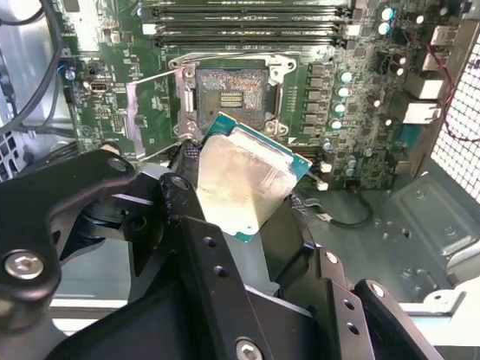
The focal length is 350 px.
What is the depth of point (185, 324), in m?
0.070
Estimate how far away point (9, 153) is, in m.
0.318
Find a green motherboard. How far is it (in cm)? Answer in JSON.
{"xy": [311, 73], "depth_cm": 27.4}
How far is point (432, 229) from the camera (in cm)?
24.3
